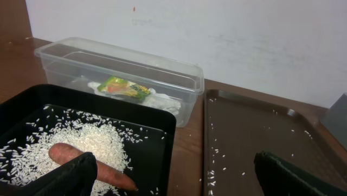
Input: How far are the tips of the gripper jaws from the large dark brown serving tray at (254,136) in millimeters? A rough figure will do. Digits only.
Output: 353
Input: What is the lateral distance, with direction, from the gripper tips to the orange-brown stick at (109,173) in millimeters? A rough figure will do. Digits only. Use signs: + is right.
Output: -86
Input: How far must the fingertips go to be at the yellow-green wrapper at (124,87) in millimeters? A rough figure will do. Digits only.
Output: 256
Input: Tool tip moves 40 millimetres along its heading. Still short of the orange-brown stick at (109,173) afterwards?
Output: yep
